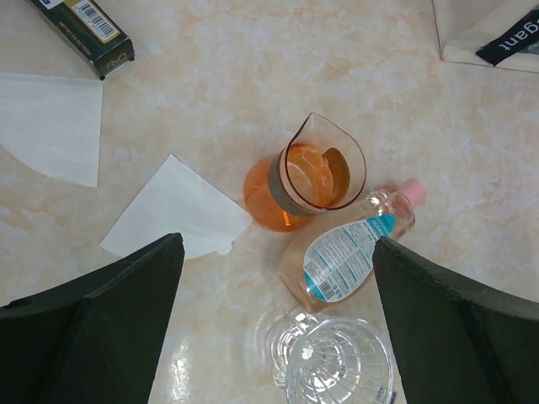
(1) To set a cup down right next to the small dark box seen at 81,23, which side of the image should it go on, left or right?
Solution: left
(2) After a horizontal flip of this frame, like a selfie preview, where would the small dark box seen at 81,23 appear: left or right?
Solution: right
